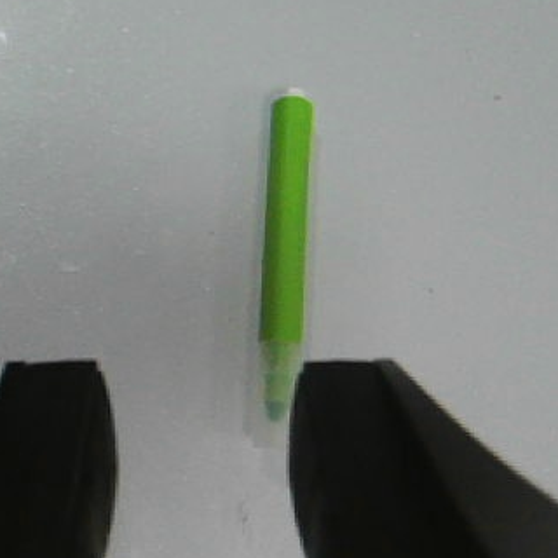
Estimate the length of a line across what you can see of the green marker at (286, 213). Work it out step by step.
Real size ≈ 12.3 cm
Edges: (276, 419), (292, 92)
Size in the image = √((292 - 276)² + (419 - 92)²) = 327 px
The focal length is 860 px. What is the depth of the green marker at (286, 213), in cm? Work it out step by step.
Depth = focal length × real size / size in the image = 860 × 12.3 / 327 = 32.3 cm
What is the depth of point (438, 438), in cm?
9.0
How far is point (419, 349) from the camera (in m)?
0.314
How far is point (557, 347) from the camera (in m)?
0.315
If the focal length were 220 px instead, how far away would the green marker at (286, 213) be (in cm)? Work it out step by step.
Depth = focal length × real size / size in the image = 220 × 12.3 / 327 = 8.3 cm
